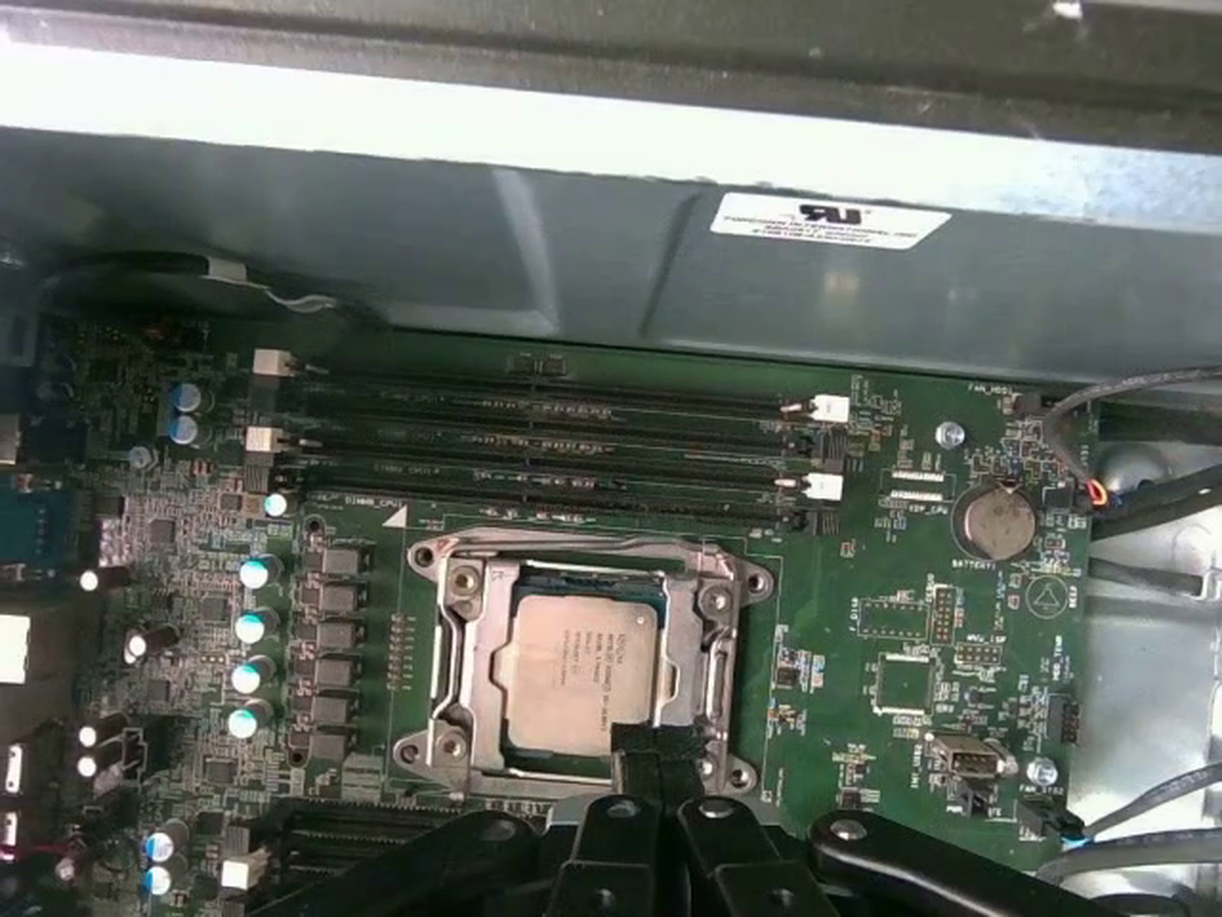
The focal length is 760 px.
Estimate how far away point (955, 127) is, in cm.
6.7
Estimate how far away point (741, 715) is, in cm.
21.8
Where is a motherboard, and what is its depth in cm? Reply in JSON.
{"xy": [396, 562], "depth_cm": 21.6}
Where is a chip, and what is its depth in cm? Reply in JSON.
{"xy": [583, 650], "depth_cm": 20.9}
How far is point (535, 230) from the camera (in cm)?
12.4
